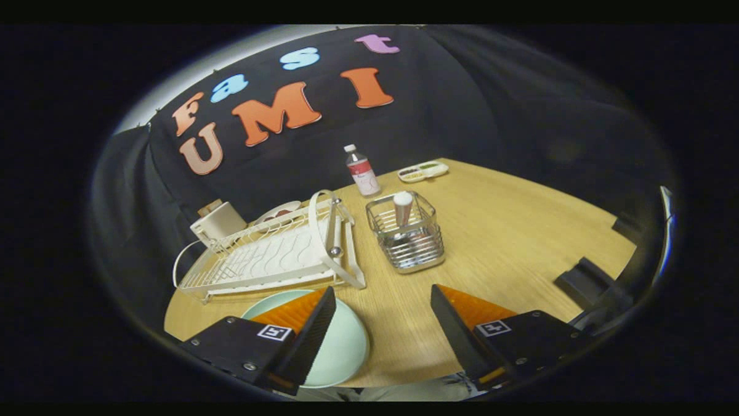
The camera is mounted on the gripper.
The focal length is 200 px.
1. In this picture, how far from the camera is the point at (432, 323)?
a: 118 mm
b: 171 mm
b
2. What's the depth to the point at (449, 269)?
a: 143 mm
b: 233 mm
b
3. Find the depth of the point at (440, 196).
a: 629 mm
b: 439 mm
b
4. camera to the point at (244, 156) distance pls
a: 1305 mm
b: 694 mm
b
